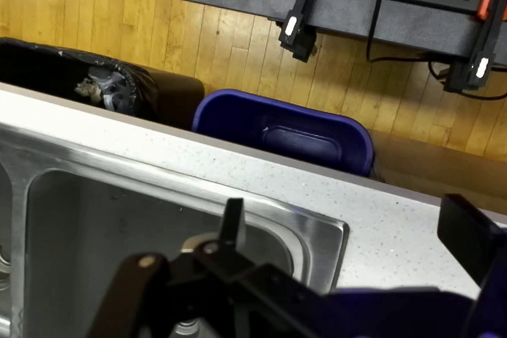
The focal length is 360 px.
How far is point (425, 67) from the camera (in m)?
1.113
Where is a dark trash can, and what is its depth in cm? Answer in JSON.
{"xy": [309, 135], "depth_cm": 111.9}
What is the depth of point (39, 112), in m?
0.433
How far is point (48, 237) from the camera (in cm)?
53.1
